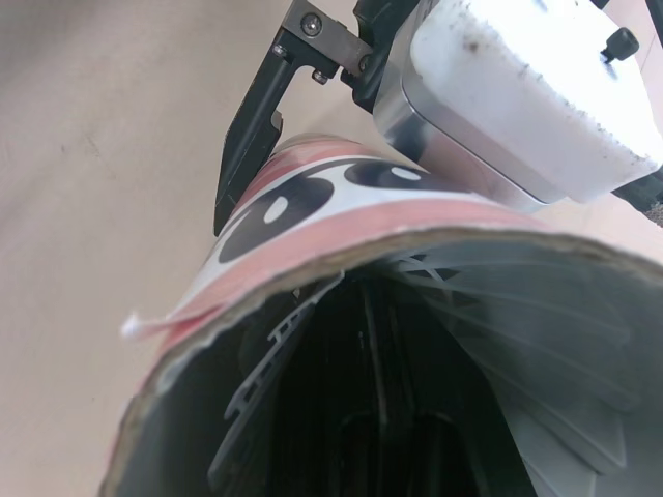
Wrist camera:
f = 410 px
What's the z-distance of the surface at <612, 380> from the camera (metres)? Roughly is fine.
~0.07 m
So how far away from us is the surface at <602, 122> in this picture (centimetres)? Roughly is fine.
~6 cm
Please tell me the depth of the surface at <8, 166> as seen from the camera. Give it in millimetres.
~161 mm
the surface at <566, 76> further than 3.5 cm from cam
yes
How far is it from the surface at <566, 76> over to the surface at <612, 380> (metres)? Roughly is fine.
~0.05 m
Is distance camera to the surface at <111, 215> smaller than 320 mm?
yes
